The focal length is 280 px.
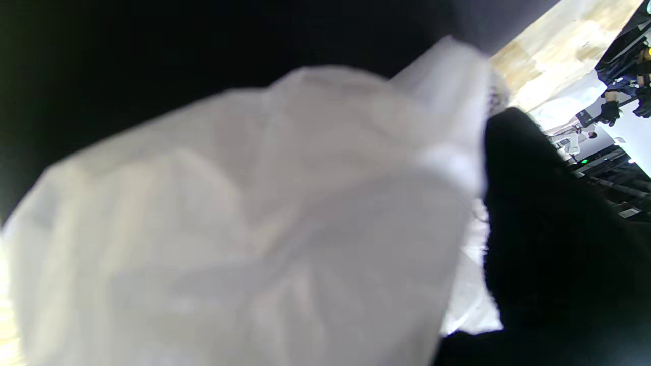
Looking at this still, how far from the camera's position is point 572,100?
2.102 feet
